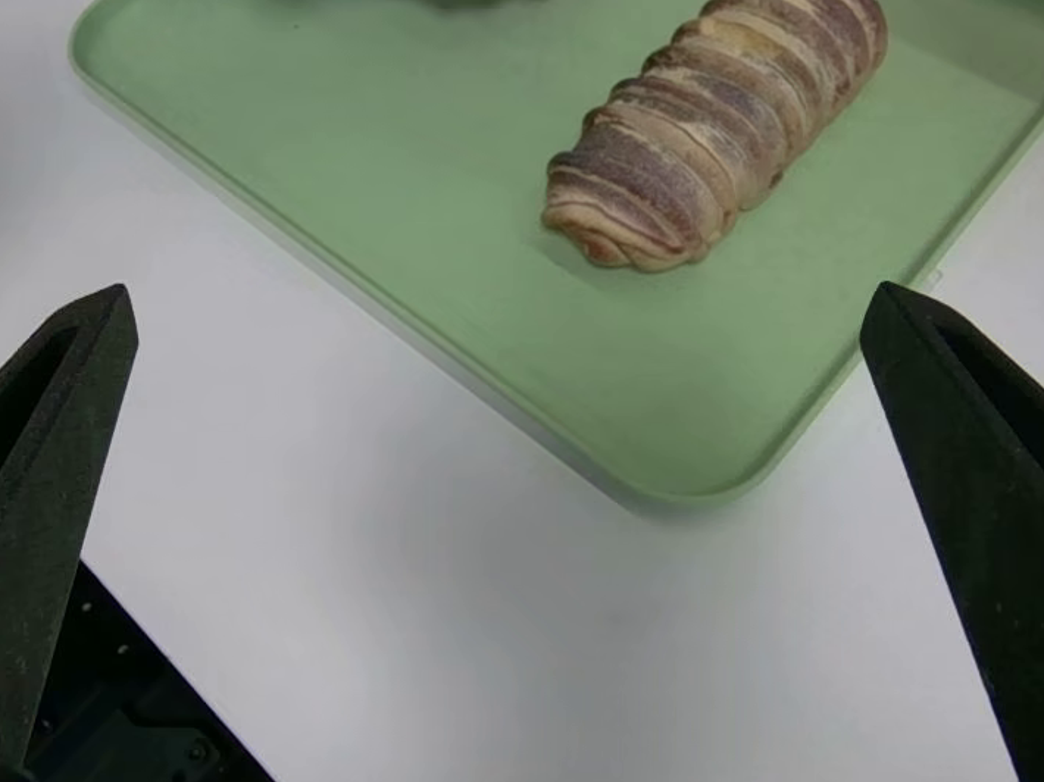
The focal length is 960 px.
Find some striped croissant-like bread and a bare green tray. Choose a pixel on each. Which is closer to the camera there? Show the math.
Striped croissant-like bread: pixel (696, 134), depth ≈ 33.4 cm
Bare green tray: pixel (369, 94), depth ≈ 42.3 cm
Depths: 33.4 < 42.3
Closer to the camera: striped croissant-like bread
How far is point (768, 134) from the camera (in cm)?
33.9
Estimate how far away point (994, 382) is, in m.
0.10
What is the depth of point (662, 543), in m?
0.32
